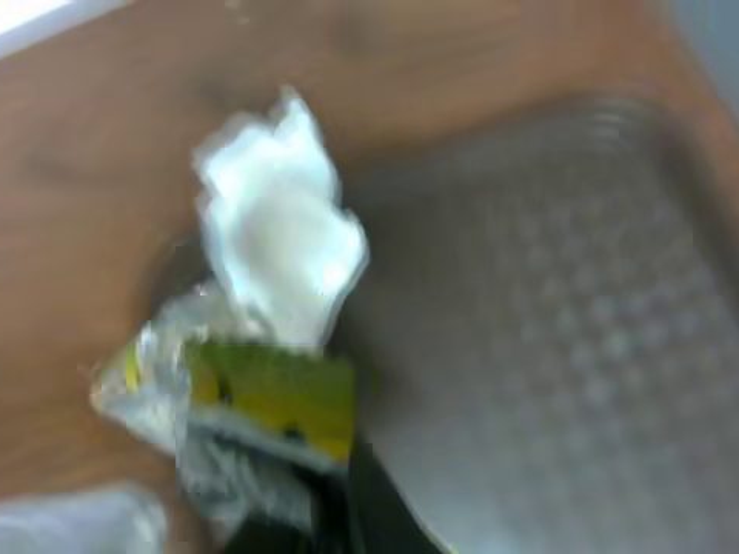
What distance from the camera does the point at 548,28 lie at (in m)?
0.282

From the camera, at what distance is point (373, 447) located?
239mm

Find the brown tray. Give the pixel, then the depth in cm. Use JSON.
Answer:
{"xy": [570, 308], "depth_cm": 25.1}

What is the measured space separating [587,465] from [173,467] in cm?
19.5

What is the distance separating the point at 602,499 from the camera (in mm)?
234

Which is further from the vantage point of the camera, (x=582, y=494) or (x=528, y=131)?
(x=528, y=131)

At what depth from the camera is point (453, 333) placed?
250 millimetres

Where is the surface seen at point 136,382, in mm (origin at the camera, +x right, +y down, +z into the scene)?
(-120, 54, 247)

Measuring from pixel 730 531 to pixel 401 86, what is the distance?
262mm

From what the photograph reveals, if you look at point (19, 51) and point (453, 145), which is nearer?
point (453, 145)

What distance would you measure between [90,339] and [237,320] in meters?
0.087

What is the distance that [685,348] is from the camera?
247 millimetres

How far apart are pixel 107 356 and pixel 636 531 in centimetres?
26.7

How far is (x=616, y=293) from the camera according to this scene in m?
0.252

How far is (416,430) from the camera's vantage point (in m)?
0.241

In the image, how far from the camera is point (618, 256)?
256mm

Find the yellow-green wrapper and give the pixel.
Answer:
(267, 396)

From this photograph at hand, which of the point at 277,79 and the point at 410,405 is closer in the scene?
the point at 410,405

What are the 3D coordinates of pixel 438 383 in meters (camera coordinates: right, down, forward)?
(0.032, 0.052, 0.245)
